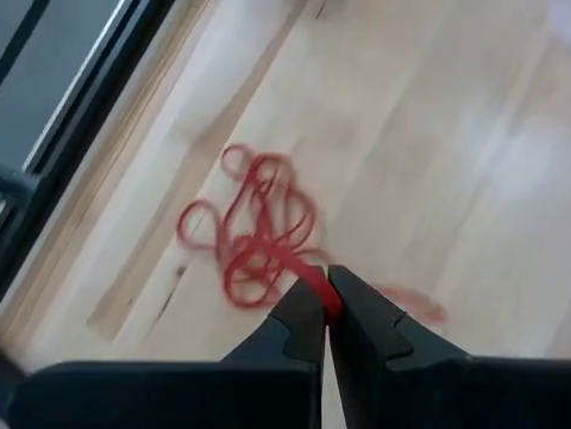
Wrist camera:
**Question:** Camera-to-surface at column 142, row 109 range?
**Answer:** approximately 27.8 cm

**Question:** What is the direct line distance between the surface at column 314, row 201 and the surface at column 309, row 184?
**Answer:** approximately 1.2 cm

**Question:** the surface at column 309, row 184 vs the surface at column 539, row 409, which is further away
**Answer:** the surface at column 309, row 184

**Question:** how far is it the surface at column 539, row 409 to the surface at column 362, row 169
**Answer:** approximately 20.7 cm

